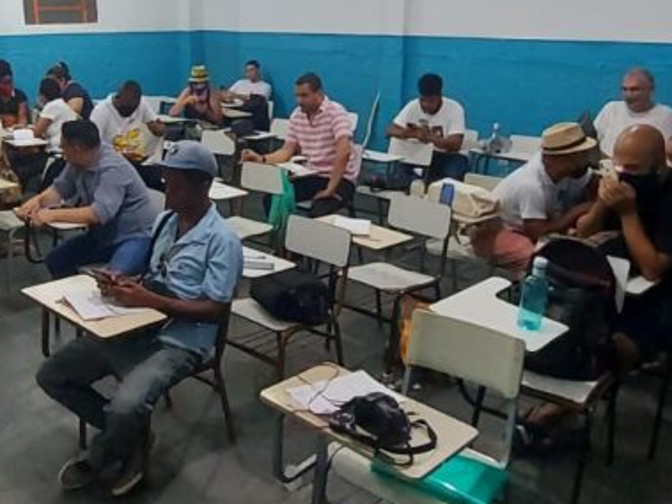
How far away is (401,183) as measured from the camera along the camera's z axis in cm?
611

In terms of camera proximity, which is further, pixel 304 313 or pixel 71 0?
pixel 71 0

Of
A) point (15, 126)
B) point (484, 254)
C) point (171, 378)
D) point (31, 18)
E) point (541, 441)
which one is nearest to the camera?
point (171, 378)

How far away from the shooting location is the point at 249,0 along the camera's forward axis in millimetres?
9067

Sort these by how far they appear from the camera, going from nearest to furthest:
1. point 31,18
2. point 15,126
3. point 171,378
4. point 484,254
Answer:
point 171,378
point 484,254
point 15,126
point 31,18

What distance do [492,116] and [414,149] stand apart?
5.09 feet

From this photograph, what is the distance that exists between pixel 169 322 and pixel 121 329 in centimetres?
31

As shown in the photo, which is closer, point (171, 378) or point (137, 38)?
point (171, 378)

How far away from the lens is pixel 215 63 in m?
9.80

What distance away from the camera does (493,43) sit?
7.13 m

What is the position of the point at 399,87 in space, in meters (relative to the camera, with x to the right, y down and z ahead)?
(0.64, -1.79, 7.84)

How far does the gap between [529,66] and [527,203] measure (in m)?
3.44

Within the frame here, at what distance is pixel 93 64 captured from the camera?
891 cm

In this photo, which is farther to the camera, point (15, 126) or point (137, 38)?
point (137, 38)

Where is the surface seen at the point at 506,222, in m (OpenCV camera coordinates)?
(0.89, -0.18, 4.07)

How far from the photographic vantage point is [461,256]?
14.4ft

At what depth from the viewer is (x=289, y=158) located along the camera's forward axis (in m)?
5.77

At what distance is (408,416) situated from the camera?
2284 millimetres

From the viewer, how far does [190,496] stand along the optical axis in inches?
115

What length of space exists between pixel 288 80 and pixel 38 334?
5.65 m

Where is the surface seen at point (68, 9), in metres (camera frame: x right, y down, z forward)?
(-3.41, -3.07, 8.58)

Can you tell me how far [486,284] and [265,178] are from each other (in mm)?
2158

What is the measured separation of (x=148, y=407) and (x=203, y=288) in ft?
1.67
